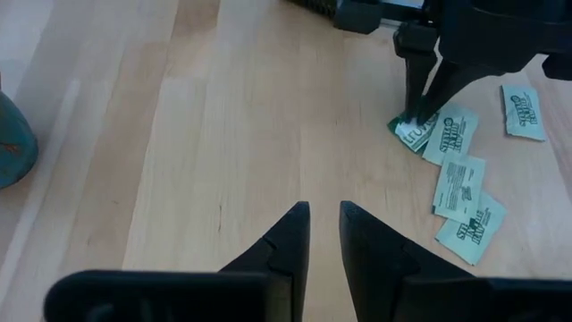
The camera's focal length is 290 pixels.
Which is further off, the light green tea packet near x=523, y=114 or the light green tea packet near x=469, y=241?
light green tea packet near x=523, y=114
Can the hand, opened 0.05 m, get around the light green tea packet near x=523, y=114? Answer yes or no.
Yes.
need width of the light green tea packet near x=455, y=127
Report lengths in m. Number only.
0.035
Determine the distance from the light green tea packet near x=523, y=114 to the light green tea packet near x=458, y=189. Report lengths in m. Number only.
0.110
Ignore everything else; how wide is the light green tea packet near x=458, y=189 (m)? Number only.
0.037
